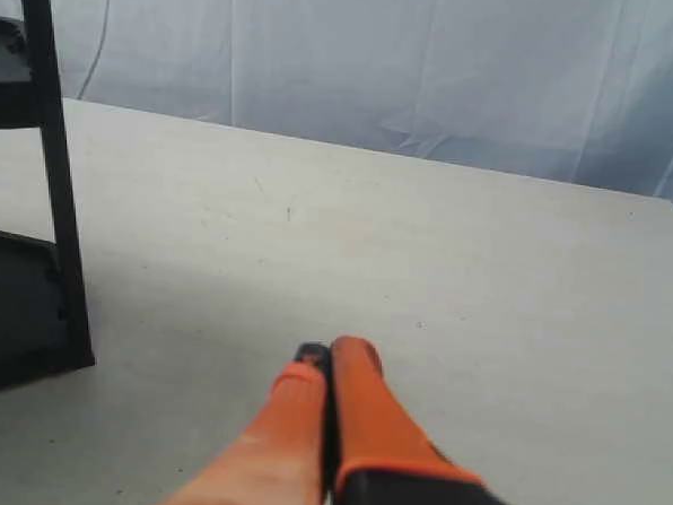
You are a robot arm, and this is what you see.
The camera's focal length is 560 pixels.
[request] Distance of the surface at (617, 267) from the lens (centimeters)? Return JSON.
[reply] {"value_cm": 51.3}
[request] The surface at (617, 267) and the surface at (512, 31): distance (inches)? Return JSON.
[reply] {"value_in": 11.8}
